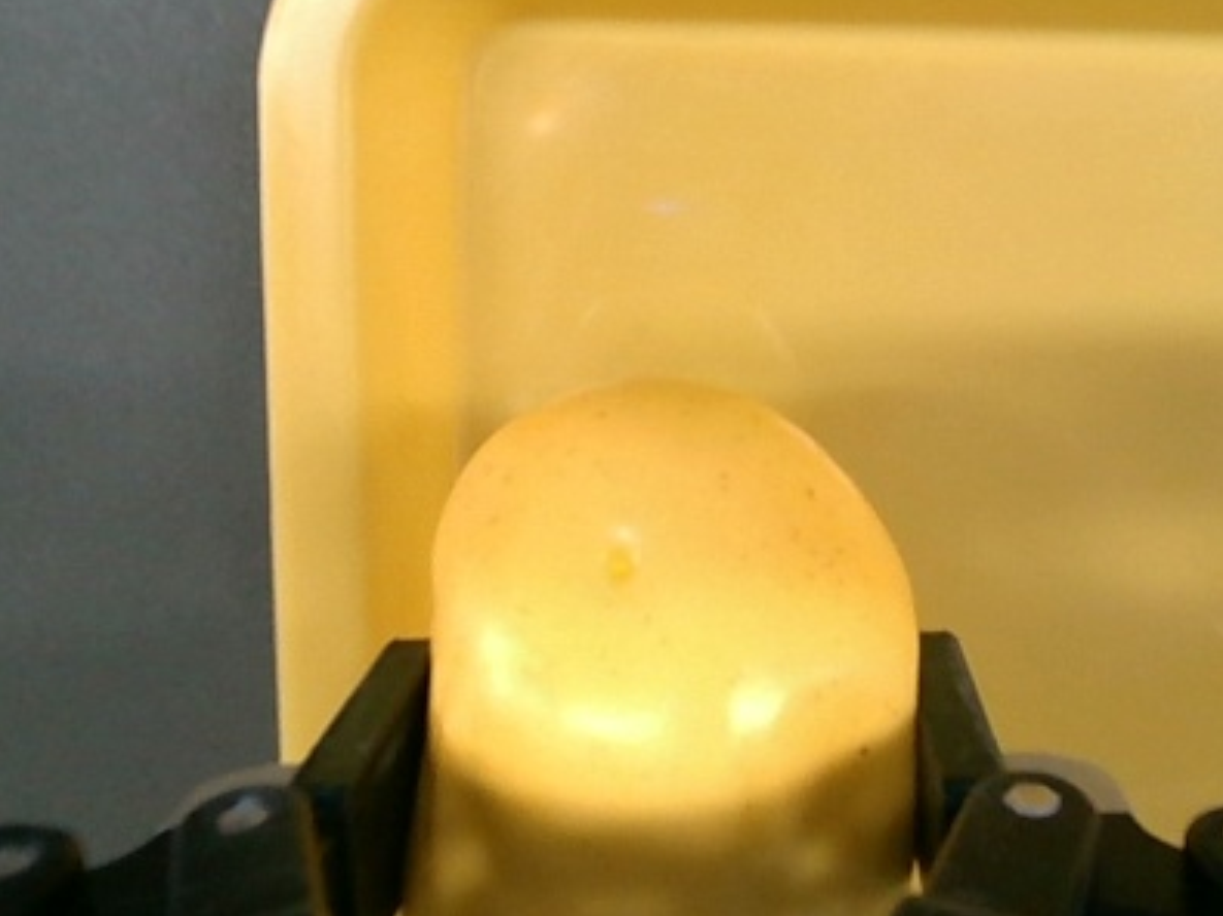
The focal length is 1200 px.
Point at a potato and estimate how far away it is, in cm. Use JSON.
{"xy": [670, 682], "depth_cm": 12.6}
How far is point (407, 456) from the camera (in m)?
0.196
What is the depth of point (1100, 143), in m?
0.215
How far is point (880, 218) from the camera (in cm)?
21.3
